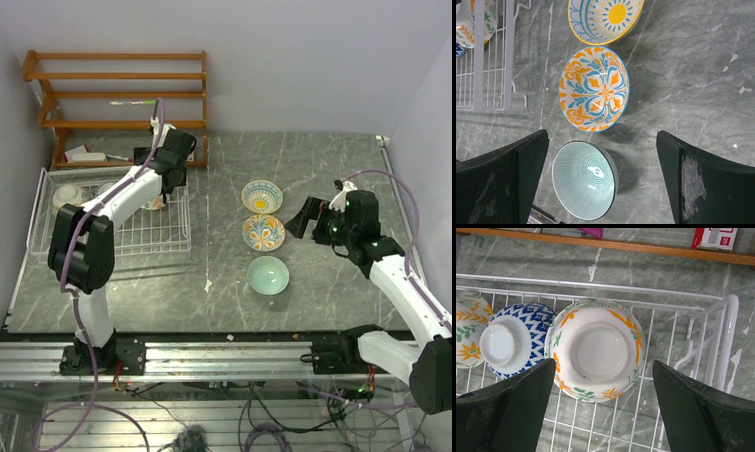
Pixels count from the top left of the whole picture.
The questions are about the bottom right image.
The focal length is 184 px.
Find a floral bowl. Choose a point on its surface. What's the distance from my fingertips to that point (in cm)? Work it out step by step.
Where the fingertips would meet: at (606, 364), depth ≈ 14.9 cm
Floral bowl: at (468, 335), depth ≈ 24.3 cm
Forward = object depth - fingertip depth = 24.3 - 14.9 = 9.4 cm
Right of the fingertips ≈ -18.5 cm
Down from the fingertips ≈ -2.6 cm
Distance = sqrt(forward^2 + right^2 + down^2) = sqrt(9.4^2 + (-18.5)^2 + (-2.6)^2) = 20.9 cm
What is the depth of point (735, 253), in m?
0.233
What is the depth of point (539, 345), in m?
0.204
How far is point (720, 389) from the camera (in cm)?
11.6
